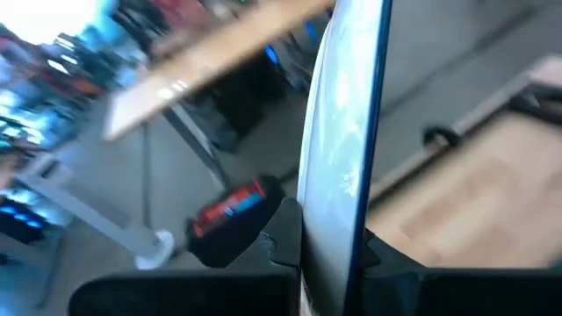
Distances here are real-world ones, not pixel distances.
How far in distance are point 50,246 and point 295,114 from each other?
2.353 metres

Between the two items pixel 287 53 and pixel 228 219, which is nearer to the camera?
pixel 228 219

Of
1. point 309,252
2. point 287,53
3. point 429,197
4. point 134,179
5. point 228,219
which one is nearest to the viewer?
point 309,252

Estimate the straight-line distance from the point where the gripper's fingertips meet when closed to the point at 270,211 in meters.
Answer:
1.277

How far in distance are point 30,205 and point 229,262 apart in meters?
2.433

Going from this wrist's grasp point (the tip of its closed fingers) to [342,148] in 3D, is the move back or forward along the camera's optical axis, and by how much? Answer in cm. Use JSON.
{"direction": "back", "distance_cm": 4.0}

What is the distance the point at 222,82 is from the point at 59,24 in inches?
106.77

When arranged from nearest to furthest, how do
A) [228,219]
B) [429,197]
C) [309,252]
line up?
[309,252] < [429,197] < [228,219]

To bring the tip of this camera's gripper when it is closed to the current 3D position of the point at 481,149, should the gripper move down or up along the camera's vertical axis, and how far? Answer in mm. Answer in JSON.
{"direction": "up", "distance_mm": 40}

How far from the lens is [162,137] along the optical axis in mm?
3066

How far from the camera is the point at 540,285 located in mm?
35

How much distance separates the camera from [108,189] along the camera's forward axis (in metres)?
2.750

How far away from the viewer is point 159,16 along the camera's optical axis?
7.688 ft

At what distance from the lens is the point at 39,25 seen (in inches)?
129.01

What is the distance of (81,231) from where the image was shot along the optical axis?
2404 millimetres

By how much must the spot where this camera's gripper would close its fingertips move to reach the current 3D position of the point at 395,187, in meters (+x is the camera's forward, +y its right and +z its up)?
(0.440, 0.206, -0.033)

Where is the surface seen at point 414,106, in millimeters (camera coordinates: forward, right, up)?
(1926, 887, 366)

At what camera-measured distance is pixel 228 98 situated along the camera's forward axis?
7.175 ft

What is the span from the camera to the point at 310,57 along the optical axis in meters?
2.781

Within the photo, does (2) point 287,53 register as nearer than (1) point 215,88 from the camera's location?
No

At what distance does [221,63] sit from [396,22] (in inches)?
81.44

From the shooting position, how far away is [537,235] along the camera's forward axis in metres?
0.408

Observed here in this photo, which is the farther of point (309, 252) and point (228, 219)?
point (228, 219)

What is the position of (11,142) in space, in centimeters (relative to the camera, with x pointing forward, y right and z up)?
(245.8, -237.1, 15.6)

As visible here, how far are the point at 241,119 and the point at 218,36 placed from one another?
644mm

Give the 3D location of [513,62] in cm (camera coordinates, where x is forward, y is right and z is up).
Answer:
(183.4, 149.7, 63.7)

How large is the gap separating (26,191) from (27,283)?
0.976 m
